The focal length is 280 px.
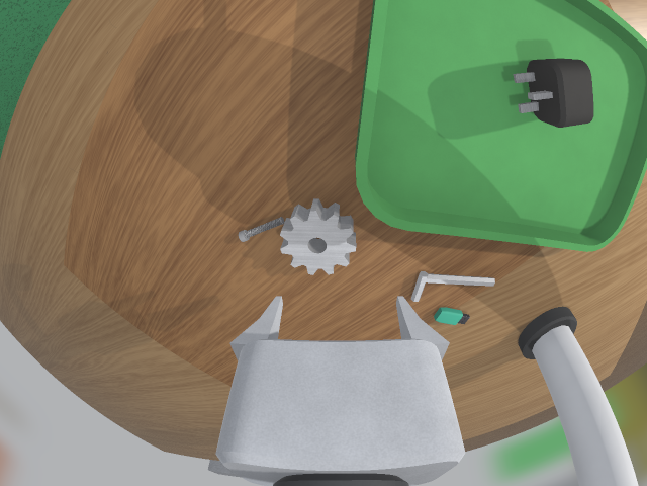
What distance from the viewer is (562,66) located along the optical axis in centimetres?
10.3

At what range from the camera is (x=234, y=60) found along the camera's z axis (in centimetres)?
16.2

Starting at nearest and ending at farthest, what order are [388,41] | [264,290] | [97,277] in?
1. [388,41]
2. [264,290]
3. [97,277]

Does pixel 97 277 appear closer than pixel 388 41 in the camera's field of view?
No

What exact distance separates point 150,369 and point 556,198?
635mm

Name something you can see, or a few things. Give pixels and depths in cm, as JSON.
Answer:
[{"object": "bolt", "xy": [260, 229], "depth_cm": 22.7}, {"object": "tray", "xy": [477, 134], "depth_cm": 17.2}, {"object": "gear", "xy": [318, 228], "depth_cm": 20.7}, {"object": "plug", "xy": [451, 316], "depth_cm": 26.5}, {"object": "hex key", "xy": [448, 278], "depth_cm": 24.1}]

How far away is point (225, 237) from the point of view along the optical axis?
0.798ft

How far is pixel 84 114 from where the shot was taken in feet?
0.599

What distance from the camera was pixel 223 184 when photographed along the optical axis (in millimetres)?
215

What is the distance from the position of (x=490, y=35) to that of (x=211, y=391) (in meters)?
0.588

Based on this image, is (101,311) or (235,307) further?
(101,311)

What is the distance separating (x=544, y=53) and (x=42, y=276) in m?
0.713

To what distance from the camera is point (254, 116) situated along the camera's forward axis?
18.4 centimetres

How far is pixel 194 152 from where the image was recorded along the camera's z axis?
7.93 inches

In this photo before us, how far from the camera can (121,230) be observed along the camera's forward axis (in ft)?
0.819

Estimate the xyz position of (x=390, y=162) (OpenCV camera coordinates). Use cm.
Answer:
(4.7, -5.7, 19.2)

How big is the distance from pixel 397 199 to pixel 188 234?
0.188m

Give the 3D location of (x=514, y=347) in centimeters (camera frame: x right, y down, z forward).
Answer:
(26.2, 14.7, 31.1)
